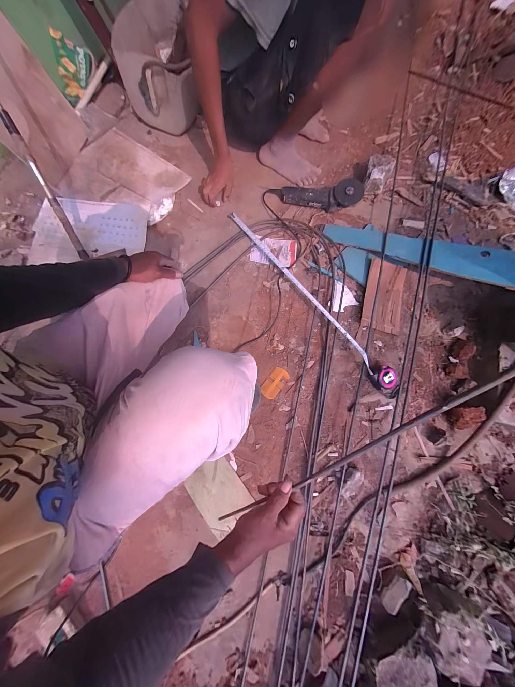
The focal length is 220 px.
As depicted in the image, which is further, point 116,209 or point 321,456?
point 116,209

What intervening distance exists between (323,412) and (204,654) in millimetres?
640

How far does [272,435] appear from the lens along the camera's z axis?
0.65 m

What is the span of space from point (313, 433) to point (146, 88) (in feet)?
4.26

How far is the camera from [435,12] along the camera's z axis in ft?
3.29

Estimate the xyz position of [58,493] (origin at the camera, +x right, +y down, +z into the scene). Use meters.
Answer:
(-0.172, 0.129, 0.188)

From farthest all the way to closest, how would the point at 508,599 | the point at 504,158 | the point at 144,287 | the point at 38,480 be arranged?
the point at 504,158 → the point at 508,599 → the point at 144,287 → the point at 38,480

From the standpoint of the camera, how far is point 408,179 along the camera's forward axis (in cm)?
86.9

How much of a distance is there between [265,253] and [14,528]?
0.79 m

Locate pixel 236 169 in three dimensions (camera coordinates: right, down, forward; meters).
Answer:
(-0.085, -0.692, 0.868)

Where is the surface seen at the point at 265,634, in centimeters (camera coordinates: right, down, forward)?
(1.9, 71.3, 53.3)

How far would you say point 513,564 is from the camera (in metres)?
0.49

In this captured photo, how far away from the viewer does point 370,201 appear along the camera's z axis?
852 millimetres

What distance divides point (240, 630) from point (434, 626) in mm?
445

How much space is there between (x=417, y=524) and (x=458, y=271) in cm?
74.1

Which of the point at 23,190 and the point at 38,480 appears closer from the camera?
the point at 38,480

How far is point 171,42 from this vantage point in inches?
26.62

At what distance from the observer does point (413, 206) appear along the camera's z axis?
0.84m

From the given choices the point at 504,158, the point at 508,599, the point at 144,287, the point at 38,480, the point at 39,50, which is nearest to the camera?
the point at 38,480

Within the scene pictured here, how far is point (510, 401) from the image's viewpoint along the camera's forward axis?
60.2 centimetres

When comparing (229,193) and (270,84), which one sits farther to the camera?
(229,193)

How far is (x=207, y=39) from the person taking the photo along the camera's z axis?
0.54 metres

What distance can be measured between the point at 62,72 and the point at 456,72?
5.336ft
